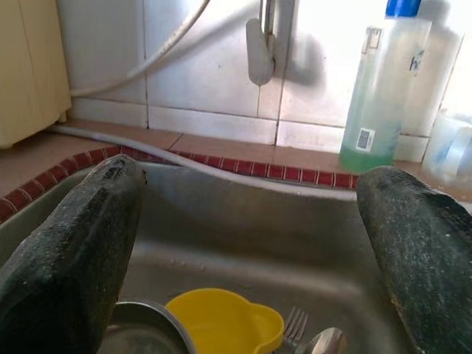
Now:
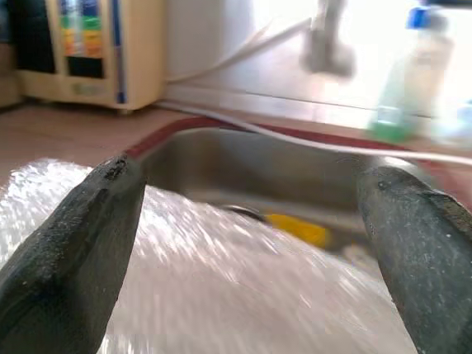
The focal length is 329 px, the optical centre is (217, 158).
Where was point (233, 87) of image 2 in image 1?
[161, 101]
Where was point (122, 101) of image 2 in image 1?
out of view
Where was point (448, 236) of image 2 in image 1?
on the gripper
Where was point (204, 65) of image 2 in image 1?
[119, 74]
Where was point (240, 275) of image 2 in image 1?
out of view
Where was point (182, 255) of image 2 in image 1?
out of view
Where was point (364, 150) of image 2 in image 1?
[334, 189]
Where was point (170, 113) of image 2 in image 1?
[73, 142]
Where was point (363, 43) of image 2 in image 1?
[327, 38]
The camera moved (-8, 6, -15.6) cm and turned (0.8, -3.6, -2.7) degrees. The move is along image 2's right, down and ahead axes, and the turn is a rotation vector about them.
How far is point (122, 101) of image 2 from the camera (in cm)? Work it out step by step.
Match in image 1: out of view, so can't triangulate
Depth by eye ≈ 52.6 cm
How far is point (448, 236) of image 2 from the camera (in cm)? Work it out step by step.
Match in image 1: it moves with the camera, so can't triangulate
Depth by eye ≈ 6.5 cm
